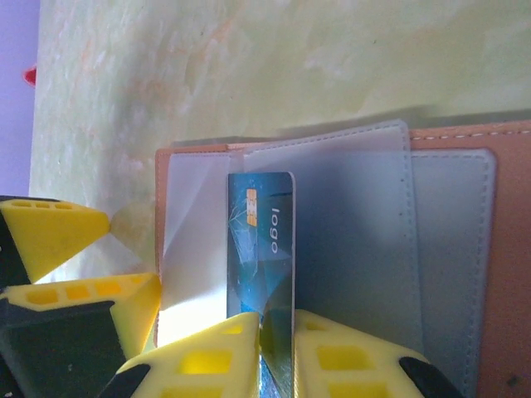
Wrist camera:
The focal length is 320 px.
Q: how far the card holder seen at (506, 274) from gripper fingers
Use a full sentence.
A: The card holder seen at (506, 274) lies roughly 6 cm from the fingertips.
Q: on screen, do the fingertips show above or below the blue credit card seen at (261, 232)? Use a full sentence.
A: In the image, the fingertips are below the blue credit card seen at (261, 232).
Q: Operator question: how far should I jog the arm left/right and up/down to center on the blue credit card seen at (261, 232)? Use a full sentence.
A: Depth aside, aligning with the blue credit card seen at (261, 232) needs a move of 0 cm to the left and 2 cm up.
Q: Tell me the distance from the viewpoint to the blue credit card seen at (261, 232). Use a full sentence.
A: From the lens, the blue credit card seen at (261, 232) is about 10 cm away.
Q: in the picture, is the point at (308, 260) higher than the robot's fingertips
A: Yes.
